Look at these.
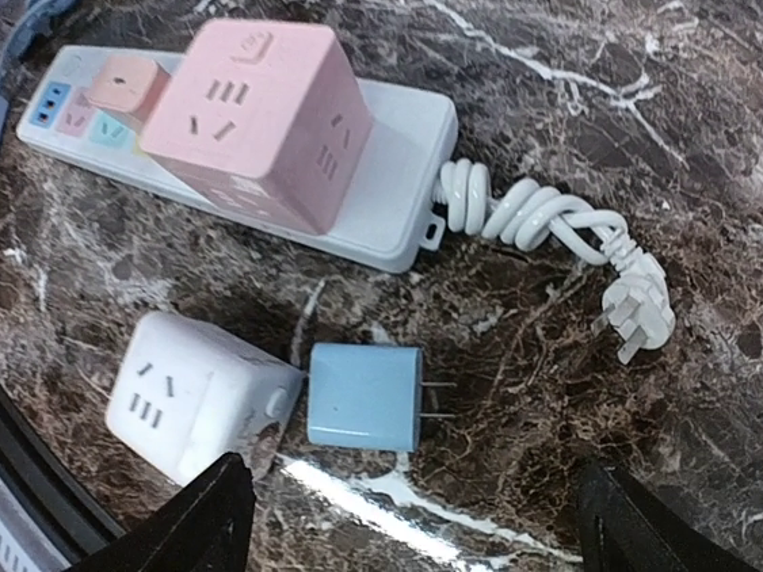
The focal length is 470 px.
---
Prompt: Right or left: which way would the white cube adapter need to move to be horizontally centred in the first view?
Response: Right

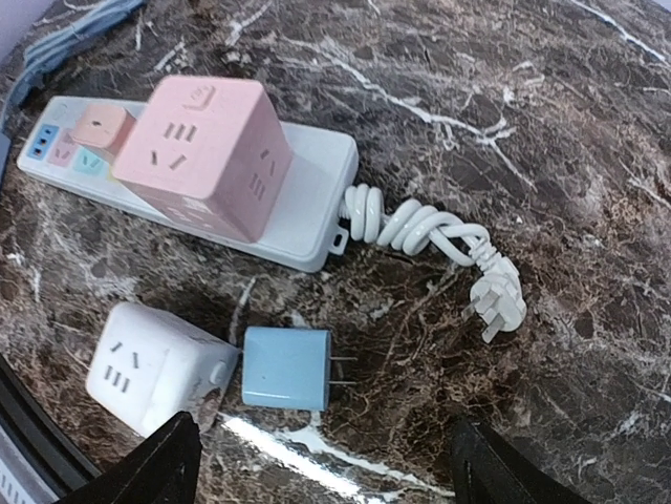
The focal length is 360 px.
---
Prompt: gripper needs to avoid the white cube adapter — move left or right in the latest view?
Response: Right

